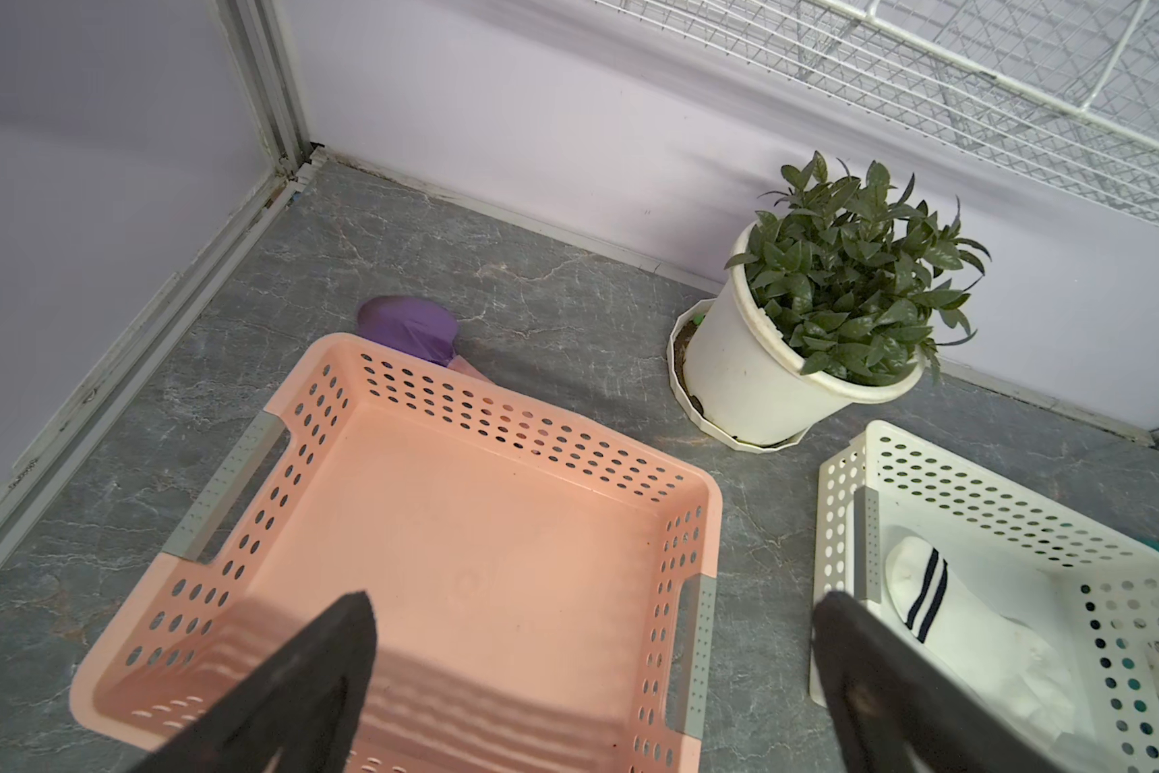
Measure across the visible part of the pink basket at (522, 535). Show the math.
Real size: about 30.5 cm
Edge pixels: (174, 533), (713, 592)
Size in the image = sqrt((713 - 174)^2 + (592 - 533)^2) = 542 px
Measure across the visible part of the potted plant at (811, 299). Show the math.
Real size: about 16.2 cm
Edge pixels: (733, 250), (922, 369)
Size in the image = sqrt((922 - 733)^2 + (369 - 250)^2) = 223 px
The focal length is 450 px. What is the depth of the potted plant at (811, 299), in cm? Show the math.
Distance from the camera = focal length * real size / size in the image = 450 * 16.2 / 223 = 32.7 cm
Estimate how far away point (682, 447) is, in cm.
42.9
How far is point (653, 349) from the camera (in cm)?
47.7
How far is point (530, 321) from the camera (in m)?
0.456
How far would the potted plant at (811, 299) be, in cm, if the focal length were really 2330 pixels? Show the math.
Distance from the camera = focal length * real size / size in the image = 2330 * 16.2 / 223 = 169.3 cm
